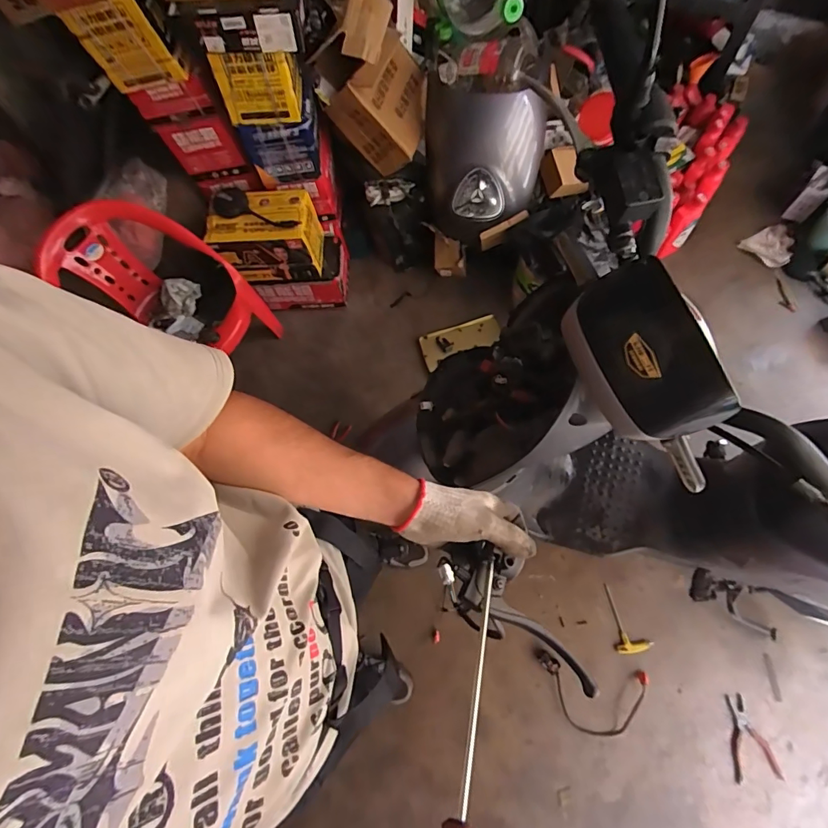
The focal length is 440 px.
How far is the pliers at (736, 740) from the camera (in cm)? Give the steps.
Opposite edges: (728, 693), (739, 785)
Real size parallel to the image plane ≈ 24.3 cm
Size in the image = sqrt((739 - 728)^2 + (785 - 693)^2) = 93 px
Depth = focal length * real size / size in the image = 440 * 24.3 / 93 = 115.0 cm
